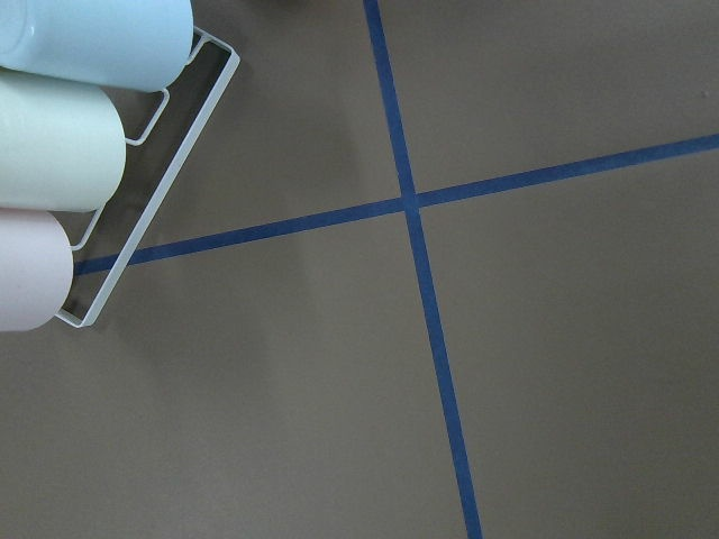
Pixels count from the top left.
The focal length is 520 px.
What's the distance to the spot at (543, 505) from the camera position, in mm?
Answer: 354 millimetres or so.
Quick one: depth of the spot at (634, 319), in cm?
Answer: It's roughly 34.9 centimetres from the lens.
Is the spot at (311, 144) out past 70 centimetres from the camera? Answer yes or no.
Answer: no
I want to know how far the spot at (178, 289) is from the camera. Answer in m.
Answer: Looks like 0.374 metres.
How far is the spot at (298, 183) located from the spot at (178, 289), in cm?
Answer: Around 11.5 centimetres, point to point.
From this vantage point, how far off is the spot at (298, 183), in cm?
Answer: Roughly 36.7 centimetres from the viewpoint.
